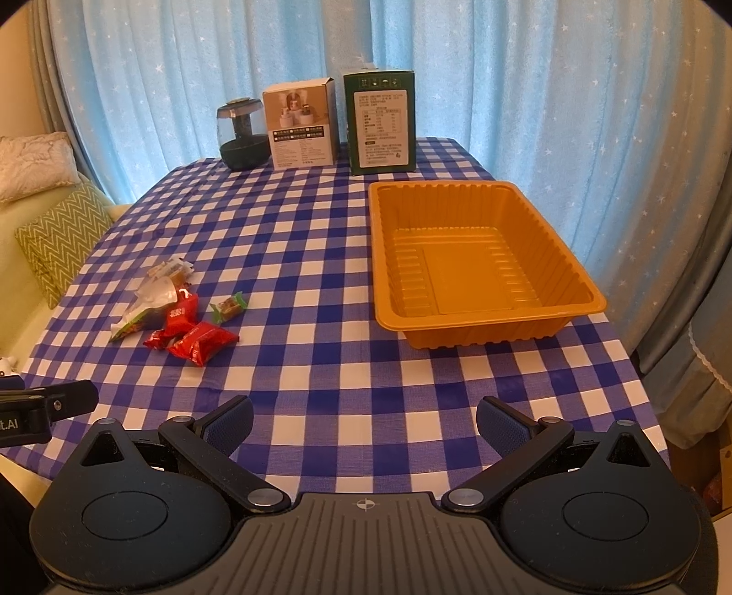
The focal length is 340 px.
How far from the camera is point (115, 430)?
0.070 metres

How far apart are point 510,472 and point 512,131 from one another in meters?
0.971

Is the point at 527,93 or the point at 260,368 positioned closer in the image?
the point at 260,368

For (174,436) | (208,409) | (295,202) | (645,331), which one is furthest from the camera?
(645,331)

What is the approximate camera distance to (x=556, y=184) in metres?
0.827

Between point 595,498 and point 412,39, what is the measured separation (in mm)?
947

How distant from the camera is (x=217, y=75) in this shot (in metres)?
0.808

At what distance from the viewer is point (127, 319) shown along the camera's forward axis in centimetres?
35.7

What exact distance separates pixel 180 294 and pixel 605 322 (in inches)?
20.21

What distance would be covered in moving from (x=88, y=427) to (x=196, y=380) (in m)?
0.148

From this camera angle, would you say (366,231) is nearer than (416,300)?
No

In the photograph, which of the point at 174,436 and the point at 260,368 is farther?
the point at 260,368

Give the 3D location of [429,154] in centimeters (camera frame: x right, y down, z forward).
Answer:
(14.7, -36.8, 70.5)

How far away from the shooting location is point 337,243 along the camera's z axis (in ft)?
1.528

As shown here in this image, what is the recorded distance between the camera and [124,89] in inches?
33.84

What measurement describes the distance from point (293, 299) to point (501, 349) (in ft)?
0.769

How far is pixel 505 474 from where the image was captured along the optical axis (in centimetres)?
6.3

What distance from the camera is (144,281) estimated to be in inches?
17.21

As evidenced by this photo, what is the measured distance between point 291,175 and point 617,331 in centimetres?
130.0

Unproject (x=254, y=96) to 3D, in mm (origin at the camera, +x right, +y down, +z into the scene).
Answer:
(-333, -665, 842)

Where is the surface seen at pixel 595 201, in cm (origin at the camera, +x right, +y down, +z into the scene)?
(70.3, -35.2, 83.1)

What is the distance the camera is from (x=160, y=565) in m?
0.035

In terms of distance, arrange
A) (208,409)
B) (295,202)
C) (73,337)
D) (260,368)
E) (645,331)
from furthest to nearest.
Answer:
(645,331) → (295,202) → (73,337) → (260,368) → (208,409)
